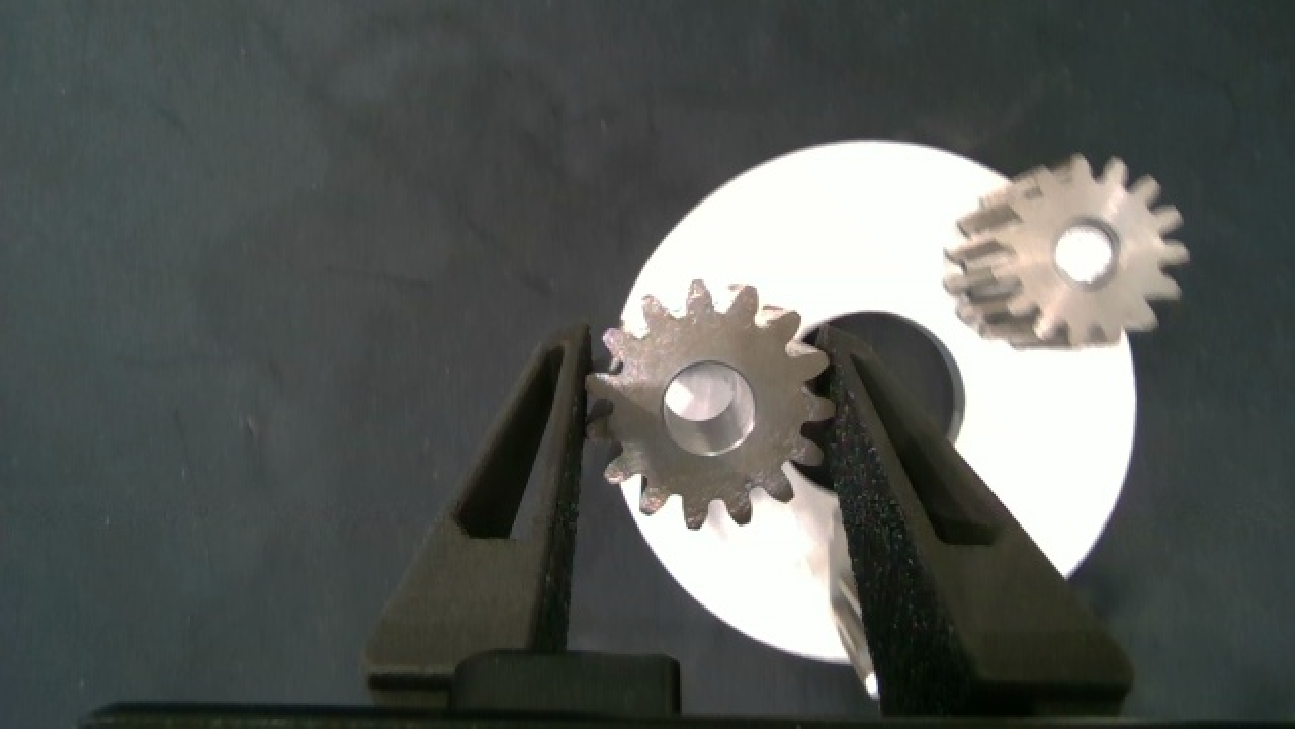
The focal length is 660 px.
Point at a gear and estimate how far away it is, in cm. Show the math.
Pixel: (735, 401)
Edges: (699, 280), (718, 498)
Span in pixels = sqrt((718 - 699)**2 + (498 - 280)**2) = 219 px
Actual span ~ 3.6 cm
Distance from the camera = focal length * actual span / span in pixels = 660 * 3.6 / 219 = 10.8 cm
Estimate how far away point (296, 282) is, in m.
0.18
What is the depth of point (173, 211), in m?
0.18
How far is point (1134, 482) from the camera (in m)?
0.18
